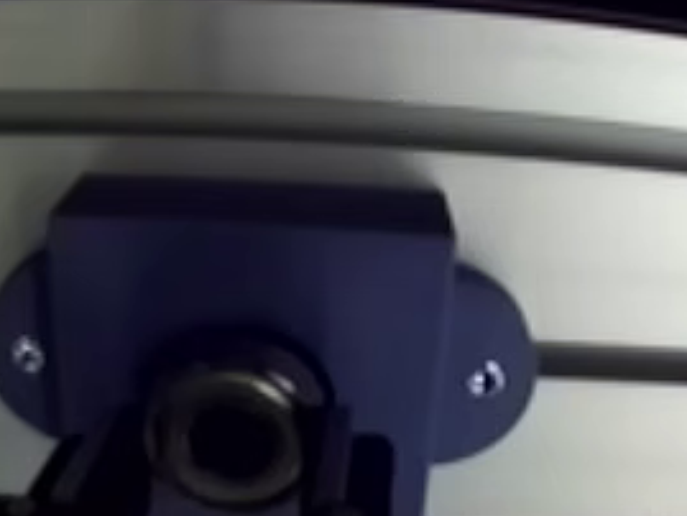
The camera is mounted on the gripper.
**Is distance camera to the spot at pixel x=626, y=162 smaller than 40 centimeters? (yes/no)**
Yes.

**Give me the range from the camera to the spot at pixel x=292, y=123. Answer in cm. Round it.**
Roughly 20 centimeters from the viewpoint.

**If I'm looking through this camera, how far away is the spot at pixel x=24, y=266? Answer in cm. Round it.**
The depth is 20 centimeters.

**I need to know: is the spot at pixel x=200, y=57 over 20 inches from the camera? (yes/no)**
No.

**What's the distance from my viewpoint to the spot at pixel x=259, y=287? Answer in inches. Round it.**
7 inches or so.

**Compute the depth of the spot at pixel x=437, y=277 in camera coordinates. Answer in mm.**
That's 179 millimeters.

